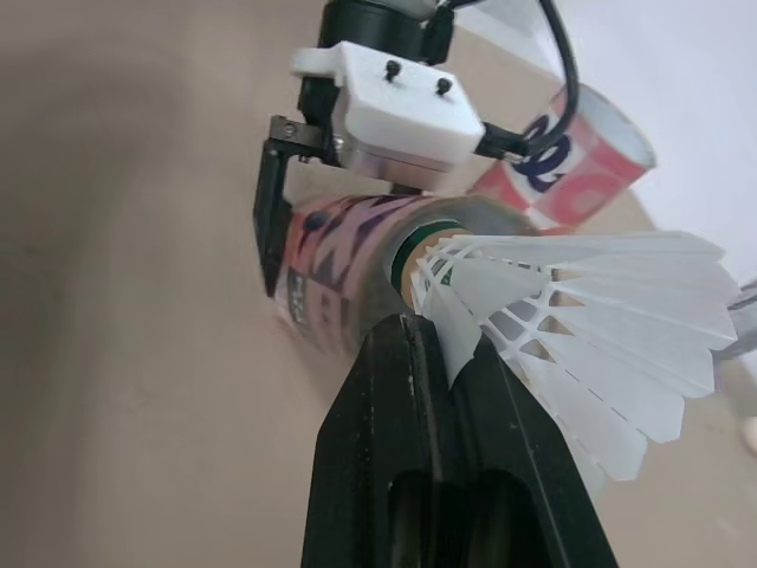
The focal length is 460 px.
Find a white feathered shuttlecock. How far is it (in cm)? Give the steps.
Position in the image: (608, 324)
Endpoints: (488, 237), (689, 397)
Apparent span = sqrt((689 - 488)**2 + (397 - 237)**2) = 257 px
Actual span ~ 5.8 cm
Distance from the camera = focal length * actual span / apparent span = 460 * 5.8 / 257 = 10.4 cm
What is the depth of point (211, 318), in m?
0.227
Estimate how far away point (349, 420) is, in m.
0.065
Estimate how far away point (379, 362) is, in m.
0.070
